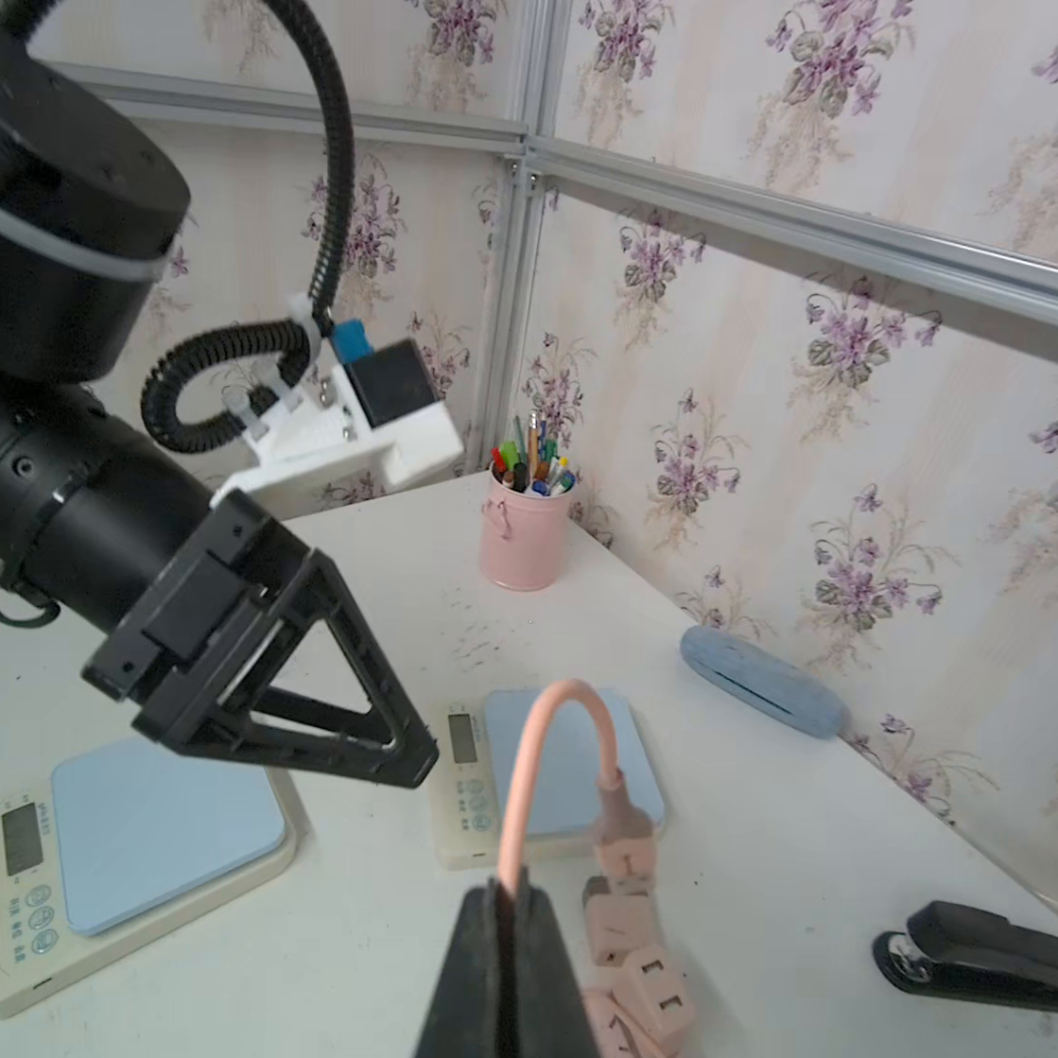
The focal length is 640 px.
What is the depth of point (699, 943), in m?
0.439
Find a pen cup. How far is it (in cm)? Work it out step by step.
Pixel: (522, 517)
Edge pixels: (512, 589), (529, 493)
Size in pixels = sqrt((529 - 512)^2 + (589 - 493)^2) = 97 px
True size: about 10.9 cm
Depth = focal length * true size / size in pixels = 640 * 10.9 / 97 = 71.9 cm
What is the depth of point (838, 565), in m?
0.610
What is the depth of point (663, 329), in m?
0.703
